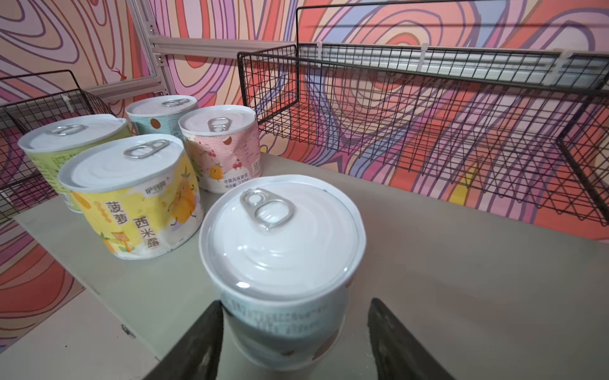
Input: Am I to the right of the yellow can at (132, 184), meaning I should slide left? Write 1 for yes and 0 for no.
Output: 1
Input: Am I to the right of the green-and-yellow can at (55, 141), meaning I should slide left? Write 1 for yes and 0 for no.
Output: 1
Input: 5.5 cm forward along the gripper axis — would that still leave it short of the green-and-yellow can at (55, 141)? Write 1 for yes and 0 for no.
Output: 1
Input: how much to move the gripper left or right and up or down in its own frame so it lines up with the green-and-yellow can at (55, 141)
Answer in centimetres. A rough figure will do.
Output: 20 cm left and 4 cm up
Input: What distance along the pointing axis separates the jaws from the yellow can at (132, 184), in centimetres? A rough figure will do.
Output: 6 cm
